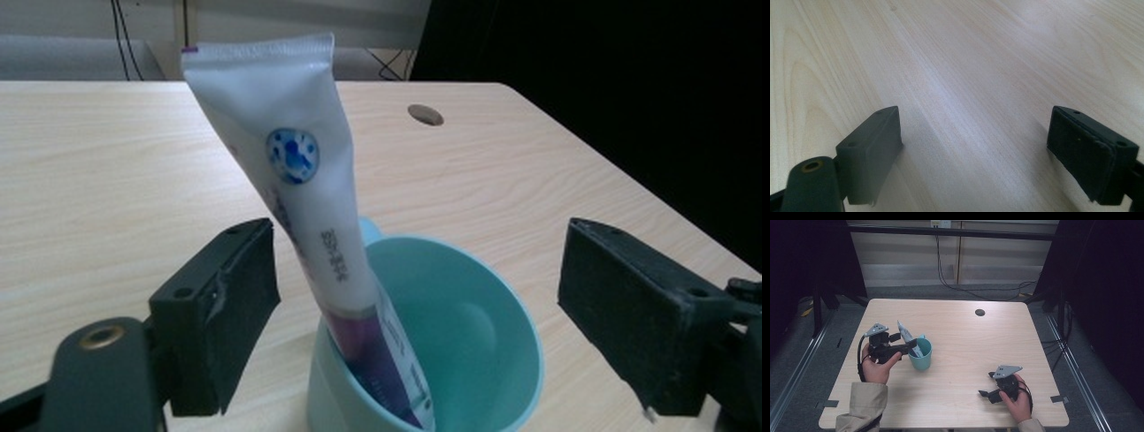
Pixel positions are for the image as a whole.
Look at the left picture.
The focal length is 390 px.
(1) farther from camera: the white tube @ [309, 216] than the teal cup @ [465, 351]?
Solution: No
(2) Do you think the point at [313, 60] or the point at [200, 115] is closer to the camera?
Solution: point at [313, 60]
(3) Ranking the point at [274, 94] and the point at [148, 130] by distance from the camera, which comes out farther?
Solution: point at [148, 130]
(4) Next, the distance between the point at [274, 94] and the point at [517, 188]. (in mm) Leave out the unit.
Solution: 399
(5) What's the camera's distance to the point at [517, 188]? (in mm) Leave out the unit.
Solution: 434
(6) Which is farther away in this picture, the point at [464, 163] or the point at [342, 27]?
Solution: point at [342, 27]
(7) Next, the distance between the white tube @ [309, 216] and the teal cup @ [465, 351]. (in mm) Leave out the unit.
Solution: 137
